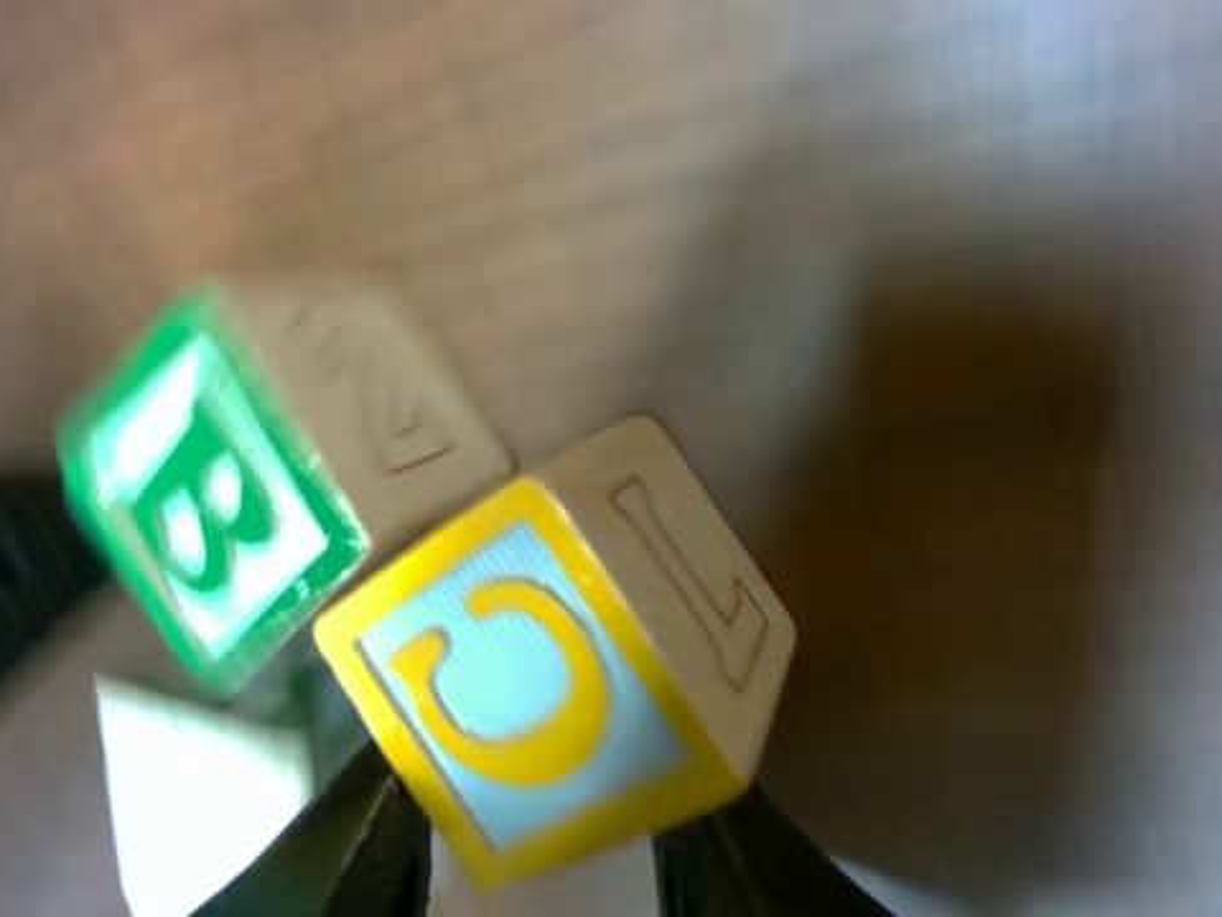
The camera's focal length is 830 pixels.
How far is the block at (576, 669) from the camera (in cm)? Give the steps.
Real size ≈ 3.0 cm
Endpoints: (471, 511), (678, 822)
Size in pixels = √((678 - 471)² + (822 - 511)²) = 374 px
Depth = focal length × real size / size in pixels = 830 × 3.0 / 374 = 6.7 cm
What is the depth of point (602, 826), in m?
0.067
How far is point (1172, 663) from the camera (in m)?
0.075
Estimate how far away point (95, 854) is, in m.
0.152
